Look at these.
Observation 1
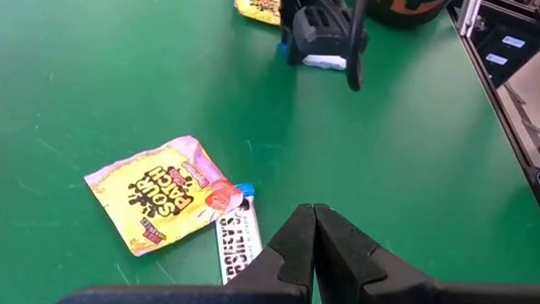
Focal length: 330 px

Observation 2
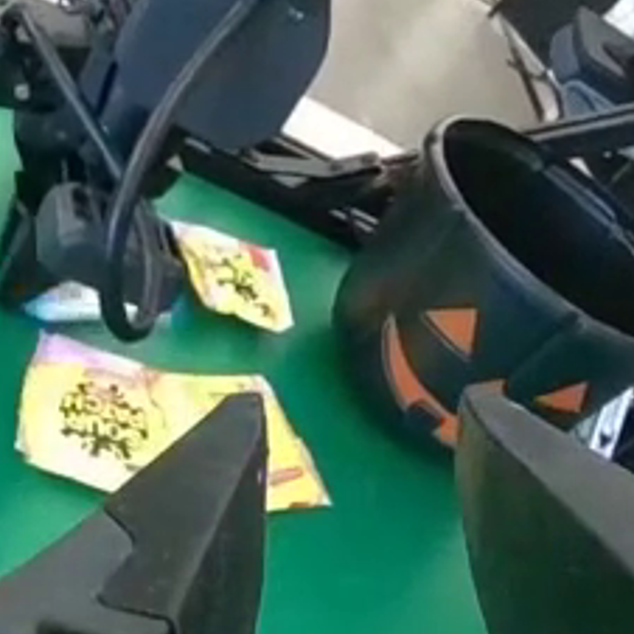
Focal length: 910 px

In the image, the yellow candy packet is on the left.
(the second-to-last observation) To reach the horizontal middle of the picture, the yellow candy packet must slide right.
